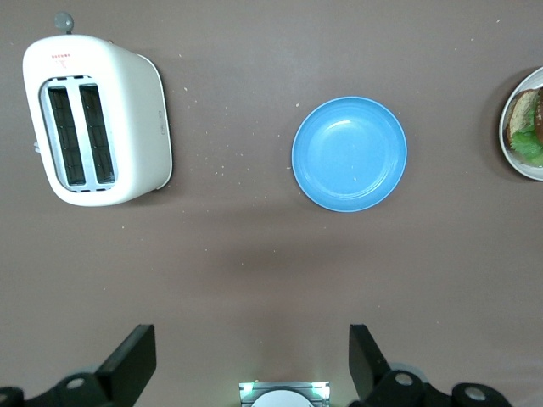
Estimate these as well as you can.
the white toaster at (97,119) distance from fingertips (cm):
42.2
